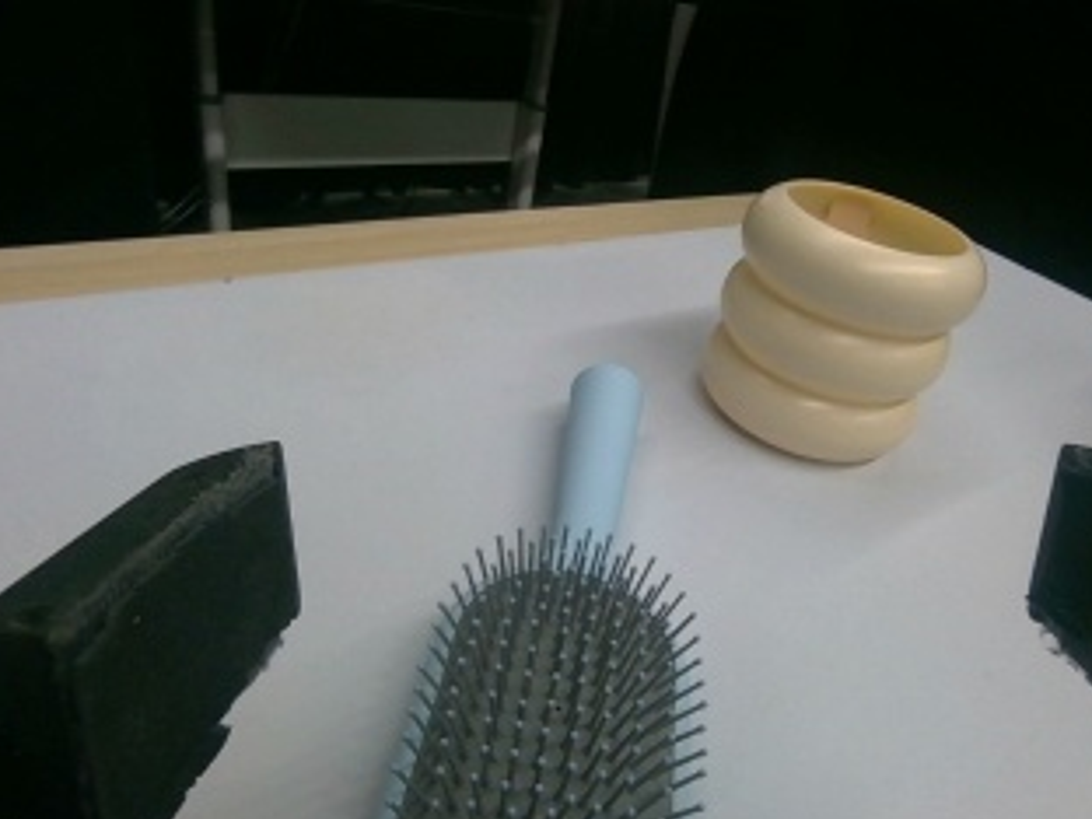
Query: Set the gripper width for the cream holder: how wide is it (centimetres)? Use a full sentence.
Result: Width-wise, the cream holder comes in at 9.6 centimeters.
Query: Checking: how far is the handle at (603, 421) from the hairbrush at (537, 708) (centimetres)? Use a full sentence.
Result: A string stretched from the handle at (603, 421) to the hairbrush at (537, 708) would measure 13.2 centimeters.
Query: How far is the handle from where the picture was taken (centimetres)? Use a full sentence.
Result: From where the picture was taken, the handle is about 28.9 centimeters away.
